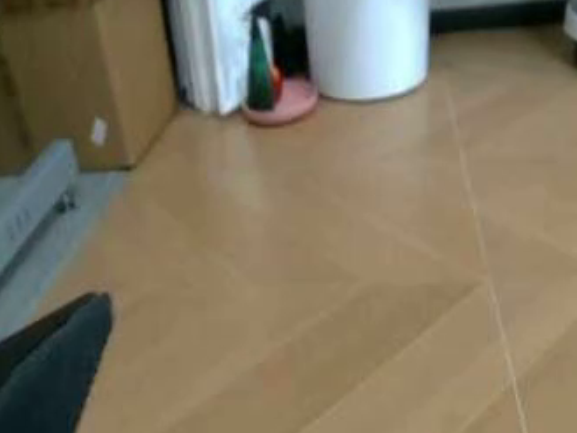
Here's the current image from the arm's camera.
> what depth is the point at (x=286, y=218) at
In camera coordinates, the point at (x=286, y=218) has a depth of 1.139 m.
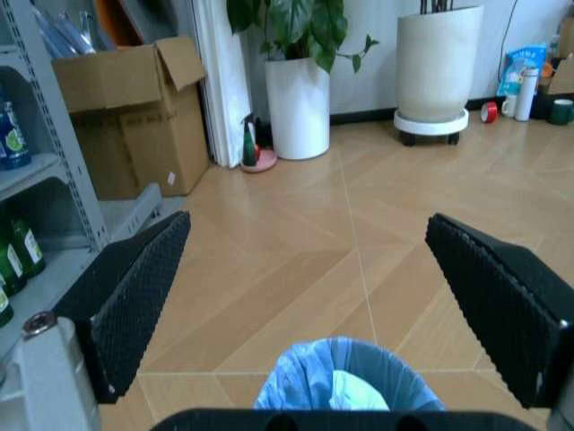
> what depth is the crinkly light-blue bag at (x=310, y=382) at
In camera coordinates, the crinkly light-blue bag at (x=310, y=382) has a depth of 0.406 m.
